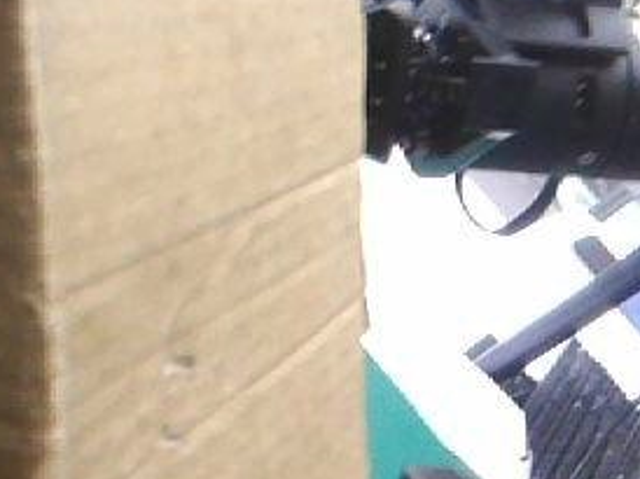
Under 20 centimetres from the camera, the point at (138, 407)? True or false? True.
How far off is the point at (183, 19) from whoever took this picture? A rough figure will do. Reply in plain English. Its depth is about 13 centimetres.
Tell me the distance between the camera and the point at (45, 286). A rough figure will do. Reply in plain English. 11 centimetres from the camera.
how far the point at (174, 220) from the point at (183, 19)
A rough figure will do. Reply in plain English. Just about 2 centimetres.
